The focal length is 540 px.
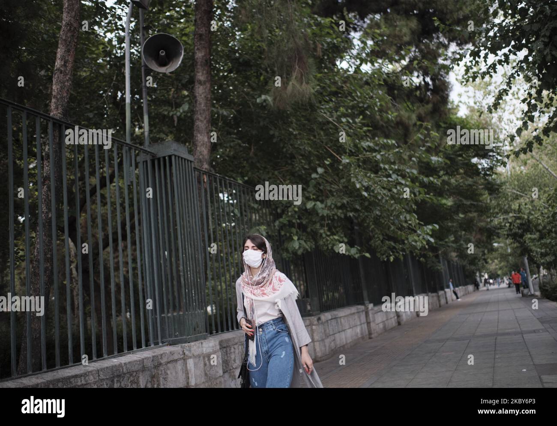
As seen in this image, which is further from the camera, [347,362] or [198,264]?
[347,362]

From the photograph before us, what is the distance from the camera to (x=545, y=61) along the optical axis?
7.53 m

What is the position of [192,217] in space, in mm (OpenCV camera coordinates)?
(-1034, 57, 6488)

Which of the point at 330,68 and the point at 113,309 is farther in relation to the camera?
the point at 330,68

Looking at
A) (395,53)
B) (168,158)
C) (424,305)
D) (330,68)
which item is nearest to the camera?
(168,158)

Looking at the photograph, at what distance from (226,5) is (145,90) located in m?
5.63

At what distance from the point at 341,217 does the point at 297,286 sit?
1557 millimetres

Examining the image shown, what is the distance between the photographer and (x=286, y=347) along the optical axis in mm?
4328

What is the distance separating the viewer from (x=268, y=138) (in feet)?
36.9

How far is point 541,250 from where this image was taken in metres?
23.0

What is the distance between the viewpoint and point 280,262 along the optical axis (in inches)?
374

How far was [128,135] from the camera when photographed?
6270mm

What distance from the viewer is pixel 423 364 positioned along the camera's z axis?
347 inches

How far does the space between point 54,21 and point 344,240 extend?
730 centimetres

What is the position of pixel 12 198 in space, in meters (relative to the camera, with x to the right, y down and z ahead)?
(-1.83, -0.10, 3.71)

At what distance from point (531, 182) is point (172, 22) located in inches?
1156

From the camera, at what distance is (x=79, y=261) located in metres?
6.04

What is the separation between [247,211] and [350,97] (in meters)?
4.59

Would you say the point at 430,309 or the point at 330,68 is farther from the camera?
the point at 430,309

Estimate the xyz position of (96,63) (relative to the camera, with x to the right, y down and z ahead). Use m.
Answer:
(-4.02, -3.30, 11.88)

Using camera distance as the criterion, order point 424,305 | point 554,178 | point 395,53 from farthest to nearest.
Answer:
point 554,178 → point 424,305 → point 395,53

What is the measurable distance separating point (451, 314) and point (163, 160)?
60.0ft
